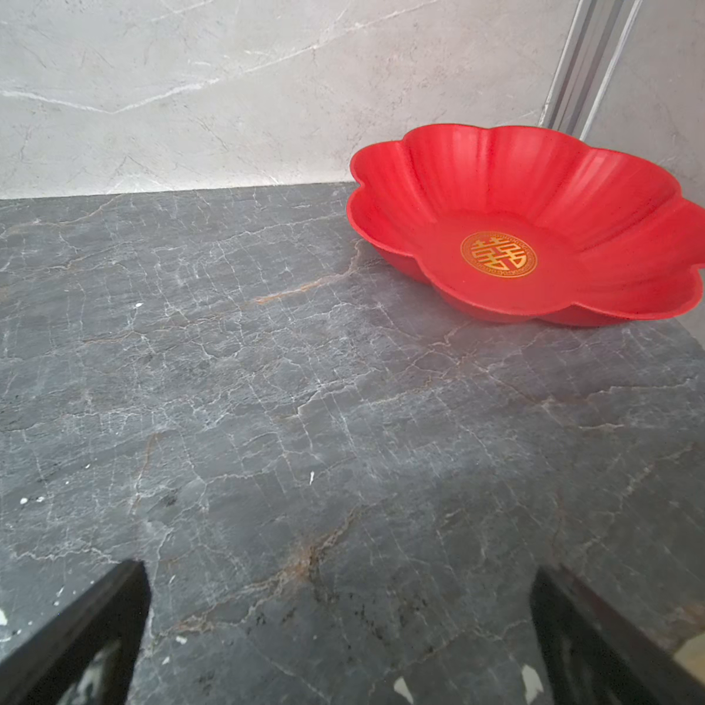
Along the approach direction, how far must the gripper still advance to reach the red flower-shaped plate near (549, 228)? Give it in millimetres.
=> About 290 mm
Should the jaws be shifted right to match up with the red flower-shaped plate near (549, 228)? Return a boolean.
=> True
